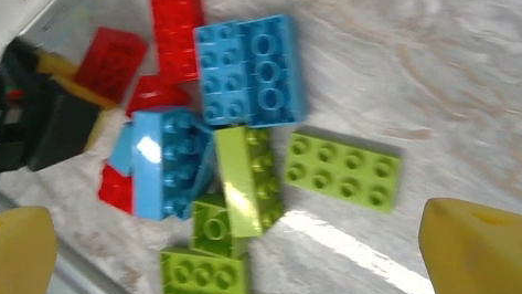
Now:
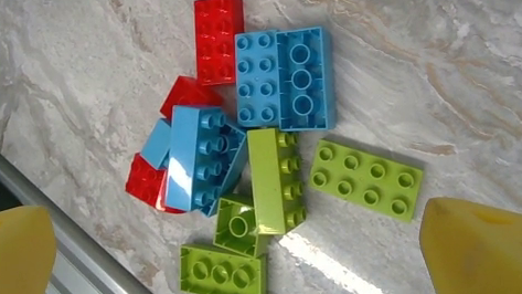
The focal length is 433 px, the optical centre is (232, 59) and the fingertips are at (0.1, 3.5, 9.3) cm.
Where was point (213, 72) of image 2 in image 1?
[175, 69]
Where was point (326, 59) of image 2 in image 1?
[291, 48]
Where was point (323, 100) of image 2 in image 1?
[291, 92]
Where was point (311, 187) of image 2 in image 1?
[286, 182]
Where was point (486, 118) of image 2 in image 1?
[461, 99]
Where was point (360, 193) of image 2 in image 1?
[337, 186]
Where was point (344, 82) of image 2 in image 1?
[313, 70]
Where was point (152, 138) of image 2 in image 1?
[120, 143]
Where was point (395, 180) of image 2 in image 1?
[372, 171]
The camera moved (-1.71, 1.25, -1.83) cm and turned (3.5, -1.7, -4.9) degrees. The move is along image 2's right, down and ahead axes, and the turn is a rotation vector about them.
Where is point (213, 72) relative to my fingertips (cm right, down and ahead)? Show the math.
Match in image 1: (175, 69)
Lens distortion: small
Corrected for the turn = (175, 69) rotated by (-3.5, 1.7, 4.9) degrees = (186, 91)
Parallax in x = 186 - 213 = -27 px
Pixels from centre = 186 - 232 = -46 px
Depth = (focal length * move right - pixels from centre * move ahead) / parallax = (433 * (-1.71) - (-46) * (-1.83)) / (-27) = (-740.43 - 84.18) / (-27) = -824.61 / (-27) = 30.5 cm
Right of the camera = (x - centre x) * depth / focal length = (213 - 232) * 30.5 / 433 = -1.3 cm
Down from the camera = (y - centre y) * depth / focal length = (72 - 59) * 30.5 / 433 = 0.9 cm
From the fingertips = (right, down, depth) - fingertips = (-1.3, 0.9, 30.5) - (0.1, 3.5, 9.3) = (-1.4, -2.6, 21.2) cm
Would the fingertips close on that exact spot? no
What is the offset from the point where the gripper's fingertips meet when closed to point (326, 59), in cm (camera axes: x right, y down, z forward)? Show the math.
Match in image 1: (291, 48)
Lens distortion: small
Corrected for the turn = (291, 48) rotated by (-3.5, 1.7, 4.9) degrees = (304, 80)
Parallax in x = 304 - 326 = -22 px
Pixels from centre = 304 - 232 = 72 px
Depth = (focal length * move right - pixels from centre * move ahead) / parallax = (433 * (-1.71) - 72 * (-1.83)) / (-22) = (-740.43 - (-131.76)) / (-22) = -608.67 / (-22) = 27.7 cm
Right of the camera = (x - centre x) * depth / focal length = (326 - 232) * 27.7 / 433 = 6.0 cm
Down from the camera = (y - centre y) * depth / focal length = (59 - 59) * 27.7 / 433 = 0.0 cm
From the fingertips = (right, down, depth) - fingertips = (6.0, 0.0, 27.7) - (0.1, 3.5, 9.3) = (5.9, -3.5, 18.4) cm
Would the fingertips close on that exact spot? no
